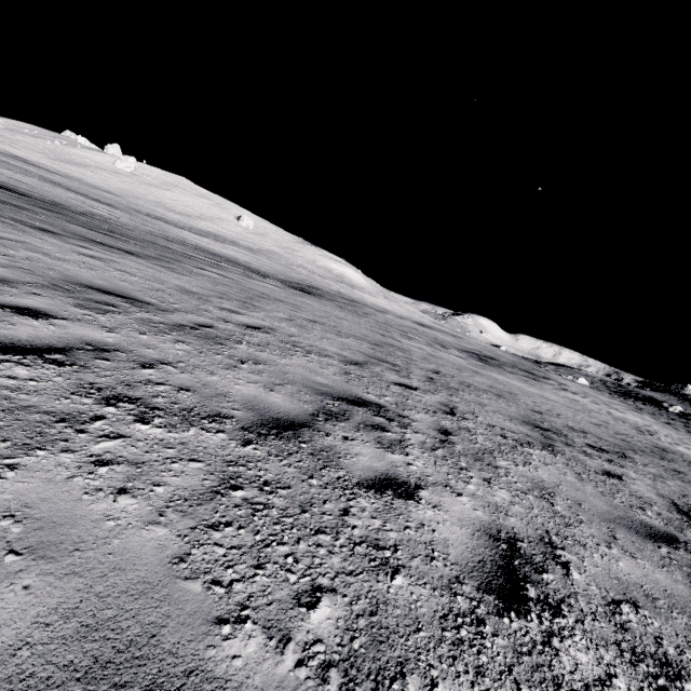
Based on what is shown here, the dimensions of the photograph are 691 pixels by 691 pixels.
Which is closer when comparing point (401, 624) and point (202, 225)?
point (401, 624)

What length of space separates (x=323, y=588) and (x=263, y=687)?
1.73 ft

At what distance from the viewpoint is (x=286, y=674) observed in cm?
134

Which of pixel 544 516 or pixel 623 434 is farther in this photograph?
pixel 623 434

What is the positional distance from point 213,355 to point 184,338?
22.4 inches

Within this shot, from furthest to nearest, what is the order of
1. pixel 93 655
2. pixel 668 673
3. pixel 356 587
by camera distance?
1. pixel 668 673
2. pixel 356 587
3. pixel 93 655

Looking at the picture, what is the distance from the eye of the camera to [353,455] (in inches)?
130

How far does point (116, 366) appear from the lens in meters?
3.19

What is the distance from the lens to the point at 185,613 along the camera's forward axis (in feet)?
4.61

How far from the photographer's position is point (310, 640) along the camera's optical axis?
1.49 meters

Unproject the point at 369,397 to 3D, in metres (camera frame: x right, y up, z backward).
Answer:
(0.37, -0.80, -5.30)

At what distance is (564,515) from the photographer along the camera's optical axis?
3.80m

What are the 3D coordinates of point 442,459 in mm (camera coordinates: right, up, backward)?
(1126, -1328, -4027)

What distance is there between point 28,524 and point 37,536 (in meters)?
0.08

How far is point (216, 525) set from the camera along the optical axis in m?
1.89

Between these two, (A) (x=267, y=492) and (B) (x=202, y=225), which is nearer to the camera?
(A) (x=267, y=492)

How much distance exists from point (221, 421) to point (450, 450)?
289cm

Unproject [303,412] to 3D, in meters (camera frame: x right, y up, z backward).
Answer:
(-0.46, -0.74, -3.80)

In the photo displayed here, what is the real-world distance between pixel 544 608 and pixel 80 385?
3657 mm

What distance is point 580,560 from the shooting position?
9.85 ft

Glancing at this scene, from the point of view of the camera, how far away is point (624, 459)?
845 centimetres

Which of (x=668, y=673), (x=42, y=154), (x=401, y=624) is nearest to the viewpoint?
(x=401, y=624)

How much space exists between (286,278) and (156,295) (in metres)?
25.1
